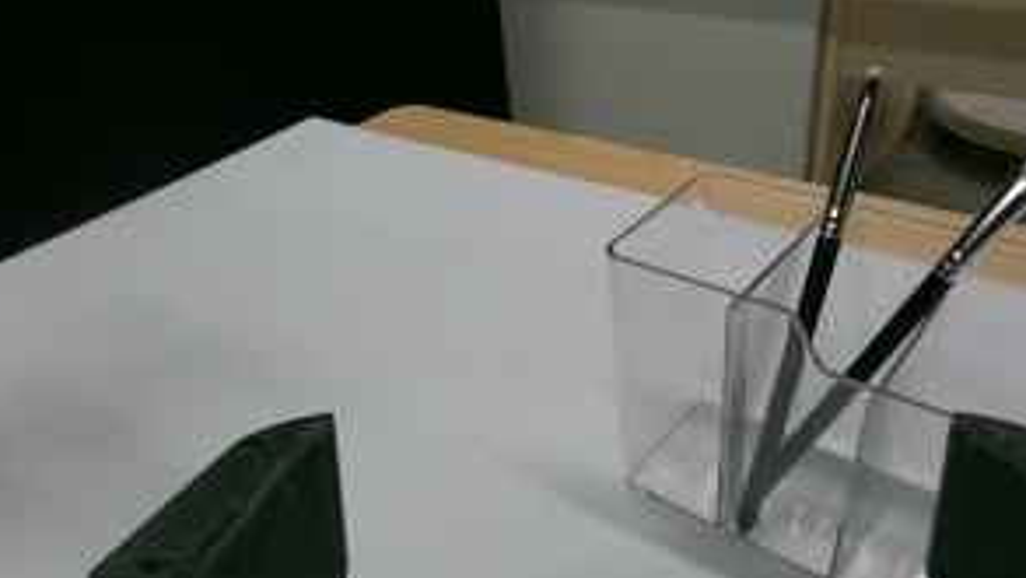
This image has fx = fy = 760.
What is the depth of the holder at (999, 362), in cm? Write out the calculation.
Physical span ≈ 11.4 cm
Opposite edges: (742, 540), (899, 219)
Apparent span = √((899 − 742)² + (540 − 219)²) = 357 px
Distance from the camera = focal length × physical span ÷ apparent span = 760 × 11.4 ÷ 357 = 24.3 cm
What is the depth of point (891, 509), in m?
0.212
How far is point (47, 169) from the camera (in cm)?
113.4
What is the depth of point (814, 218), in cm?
23.9
